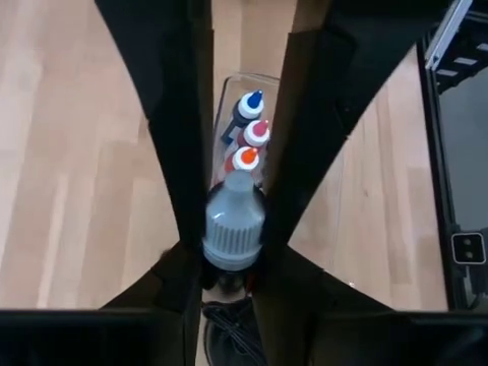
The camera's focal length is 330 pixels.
Q: Which direction should the dark blue cap seen at column 254, row 98 be pushed, toward the camera or away from the camera, so it ends up the same distance from the lens as the white cap seen at column 234, row 207?
A: toward the camera
Q: Would the camera flash's light be weaker by the time it reached the white cap seen at column 234, row 207 than at the dark blue cap seen at column 254, row 98?
A: no
